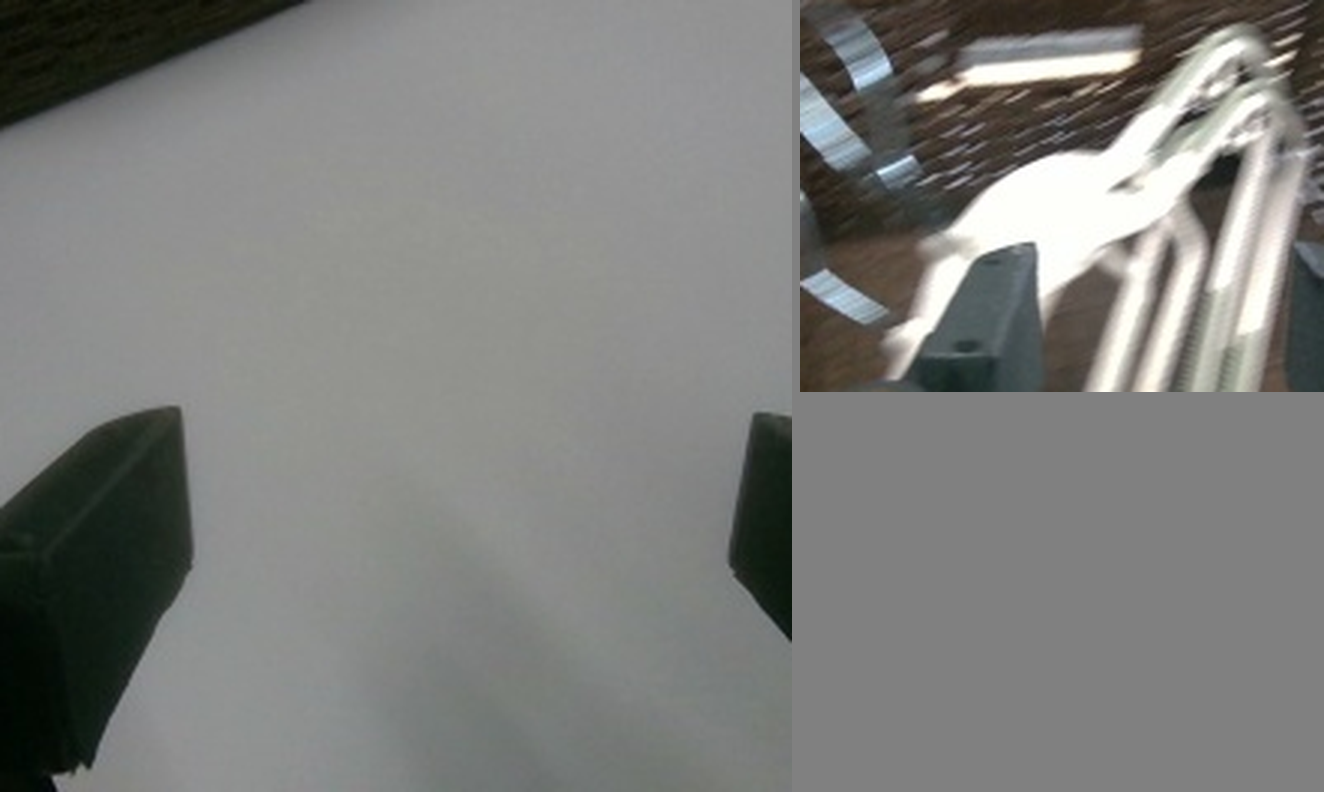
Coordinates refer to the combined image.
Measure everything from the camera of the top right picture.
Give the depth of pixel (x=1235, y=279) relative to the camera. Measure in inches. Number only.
11.5

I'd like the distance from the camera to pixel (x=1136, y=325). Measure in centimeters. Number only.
27.6

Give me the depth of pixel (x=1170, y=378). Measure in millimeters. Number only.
261

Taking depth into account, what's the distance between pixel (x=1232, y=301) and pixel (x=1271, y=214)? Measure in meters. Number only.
0.059

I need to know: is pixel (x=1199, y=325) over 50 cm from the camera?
no

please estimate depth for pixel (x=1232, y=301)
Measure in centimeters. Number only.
28.5

